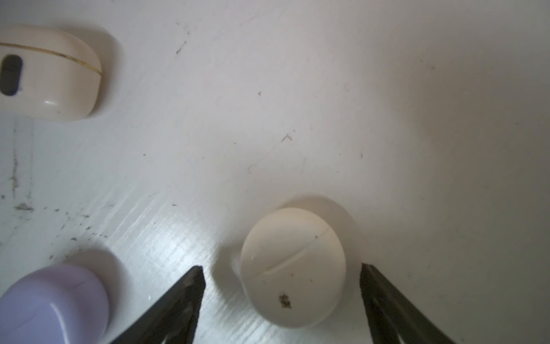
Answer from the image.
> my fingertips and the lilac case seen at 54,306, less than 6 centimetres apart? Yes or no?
No
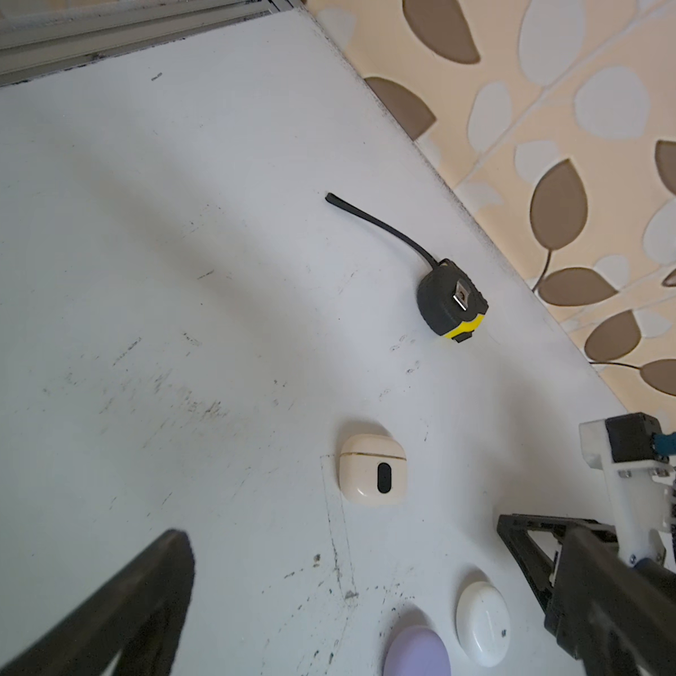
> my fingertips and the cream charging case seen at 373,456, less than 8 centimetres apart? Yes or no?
No
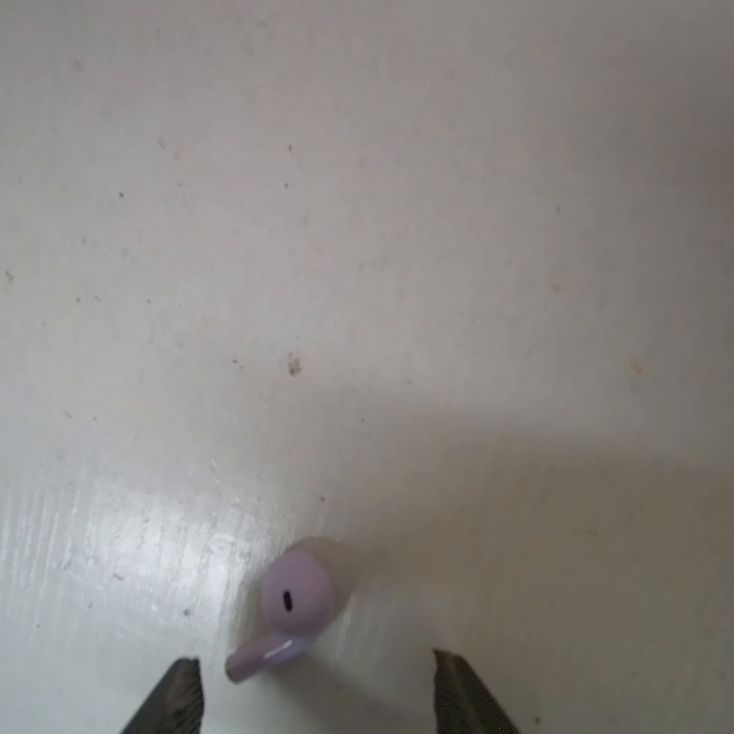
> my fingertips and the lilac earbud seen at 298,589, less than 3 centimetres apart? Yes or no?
Yes
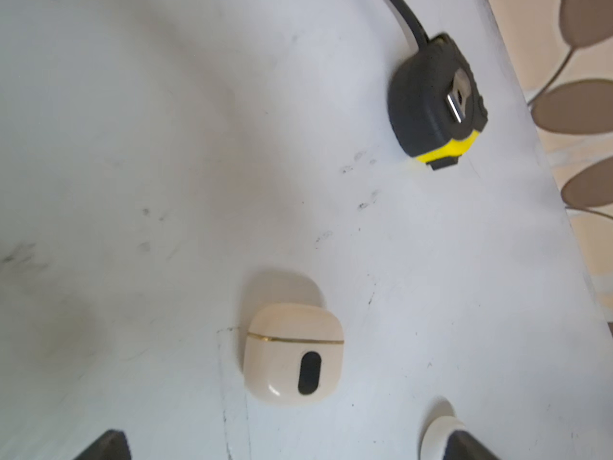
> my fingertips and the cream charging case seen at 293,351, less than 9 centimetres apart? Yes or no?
Yes
